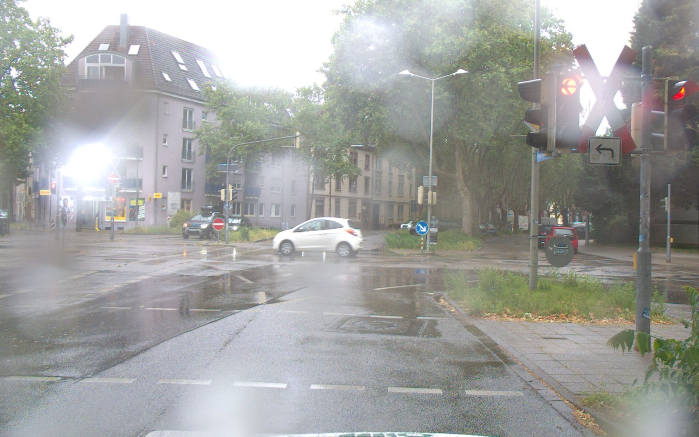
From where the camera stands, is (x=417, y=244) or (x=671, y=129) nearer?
(x=671, y=129)

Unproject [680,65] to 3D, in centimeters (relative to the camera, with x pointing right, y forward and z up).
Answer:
(371, 670, 163)

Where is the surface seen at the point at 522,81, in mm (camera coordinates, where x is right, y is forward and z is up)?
(2039, 7184, 1560)

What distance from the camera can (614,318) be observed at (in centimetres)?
915

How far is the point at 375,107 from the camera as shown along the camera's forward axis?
3377 centimetres

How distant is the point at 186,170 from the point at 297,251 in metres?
36.3

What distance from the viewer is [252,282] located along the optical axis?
98.2 feet

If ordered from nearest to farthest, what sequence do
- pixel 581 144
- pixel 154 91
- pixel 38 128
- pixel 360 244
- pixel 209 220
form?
pixel 581 144 < pixel 360 244 < pixel 209 220 < pixel 38 128 < pixel 154 91

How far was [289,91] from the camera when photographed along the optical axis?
191 ft

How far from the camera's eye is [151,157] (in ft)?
173

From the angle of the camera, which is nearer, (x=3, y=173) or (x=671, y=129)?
(x=671, y=129)

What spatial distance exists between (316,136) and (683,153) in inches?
2266

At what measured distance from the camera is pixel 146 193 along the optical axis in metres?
52.6

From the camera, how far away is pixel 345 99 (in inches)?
1392

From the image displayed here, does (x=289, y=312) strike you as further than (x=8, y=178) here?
No

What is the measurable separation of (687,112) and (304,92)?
192ft

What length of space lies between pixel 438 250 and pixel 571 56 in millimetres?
20998

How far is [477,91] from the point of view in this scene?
110ft

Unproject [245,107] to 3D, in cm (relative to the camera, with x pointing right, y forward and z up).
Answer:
(-978, 5227, 911)

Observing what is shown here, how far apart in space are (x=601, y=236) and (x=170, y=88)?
129ft

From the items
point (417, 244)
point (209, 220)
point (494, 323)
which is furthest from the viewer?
point (417, 244)

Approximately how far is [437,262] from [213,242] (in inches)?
443

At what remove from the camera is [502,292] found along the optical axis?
1051cm
